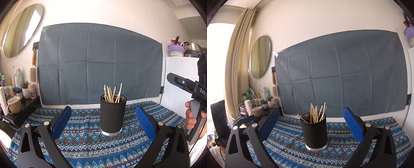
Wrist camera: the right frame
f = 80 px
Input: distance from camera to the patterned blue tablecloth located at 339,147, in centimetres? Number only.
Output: 26.5
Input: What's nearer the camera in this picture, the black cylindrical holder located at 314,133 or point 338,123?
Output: black cylindrical holder located at 314,133
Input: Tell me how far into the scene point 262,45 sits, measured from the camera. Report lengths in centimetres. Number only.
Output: 76.3
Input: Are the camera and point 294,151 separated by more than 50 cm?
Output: Nope
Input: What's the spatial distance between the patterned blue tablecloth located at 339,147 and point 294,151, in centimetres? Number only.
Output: 20.6
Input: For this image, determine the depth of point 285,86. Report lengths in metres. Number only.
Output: 0.700
